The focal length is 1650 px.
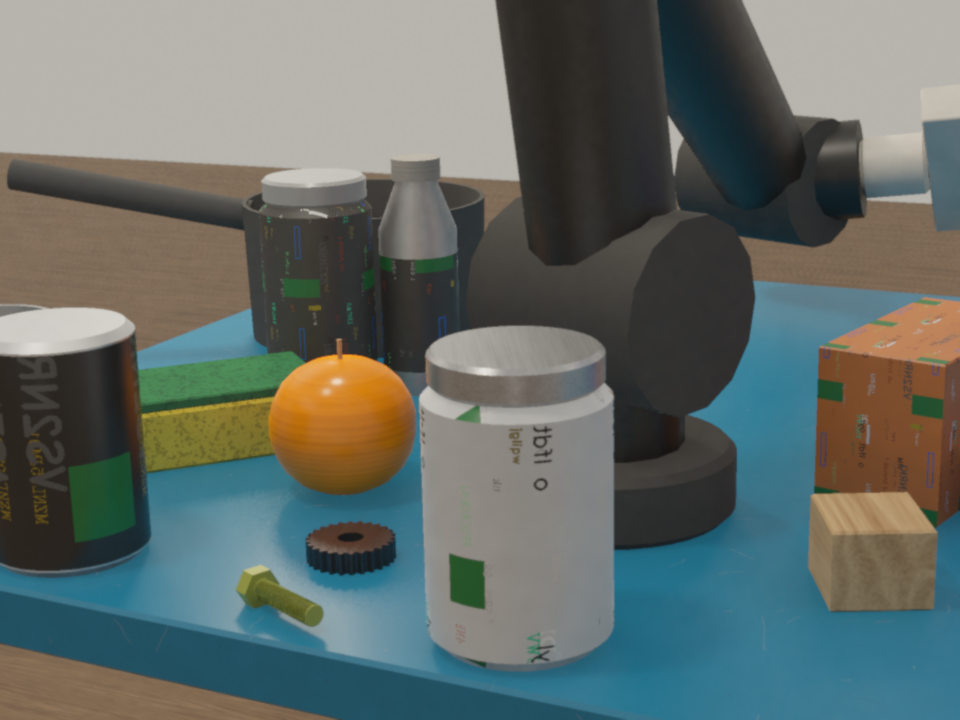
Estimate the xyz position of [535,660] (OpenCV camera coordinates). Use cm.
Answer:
(2.1, 11.6, 63.7)

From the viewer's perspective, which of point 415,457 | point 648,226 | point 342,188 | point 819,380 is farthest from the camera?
point 342,188

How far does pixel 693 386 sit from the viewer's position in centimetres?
76.6

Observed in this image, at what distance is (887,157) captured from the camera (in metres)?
1.19

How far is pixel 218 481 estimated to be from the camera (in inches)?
34.25

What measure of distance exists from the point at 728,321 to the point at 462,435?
206 mm

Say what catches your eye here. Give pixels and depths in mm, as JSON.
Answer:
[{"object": "can", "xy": [70, 443], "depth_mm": 729}, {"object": "jar", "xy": [318, 263], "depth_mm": 970}]

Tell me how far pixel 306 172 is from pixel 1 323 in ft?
0.95

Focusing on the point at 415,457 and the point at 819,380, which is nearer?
the point at 819,380

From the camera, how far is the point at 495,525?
0.62 meters

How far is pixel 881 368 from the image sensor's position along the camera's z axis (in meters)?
0.78

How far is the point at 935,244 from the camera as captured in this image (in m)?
4.60

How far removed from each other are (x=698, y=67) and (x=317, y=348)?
0.28 metres

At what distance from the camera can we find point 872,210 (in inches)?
202.16

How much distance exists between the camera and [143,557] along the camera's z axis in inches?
30.26

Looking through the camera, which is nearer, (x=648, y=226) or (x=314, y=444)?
(x=648, y=226)

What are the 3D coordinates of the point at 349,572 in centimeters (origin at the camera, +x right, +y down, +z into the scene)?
(-5.9, 9.6, 74.2)

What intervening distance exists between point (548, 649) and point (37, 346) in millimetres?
261
